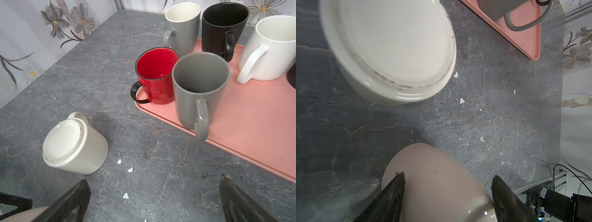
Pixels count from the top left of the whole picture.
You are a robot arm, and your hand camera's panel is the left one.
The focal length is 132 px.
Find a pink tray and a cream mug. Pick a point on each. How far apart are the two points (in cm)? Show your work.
Pink tray: pixel (265, 141), depth ≈ 23.3 cm
Cream mug: pixel (71, 145), depth ≈ 21.3 cm
Gap in the image plane ≈ 33.1 cm
Depth gap = 23.3 − 21.3 = 2.0 cm
Straight-line distance = √(gap in the image plane² + depth gap²) = √(33.1² + 2.0²) = 33.2 cm
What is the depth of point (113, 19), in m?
0.60
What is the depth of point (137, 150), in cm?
27.3
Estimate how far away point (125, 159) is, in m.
0.27
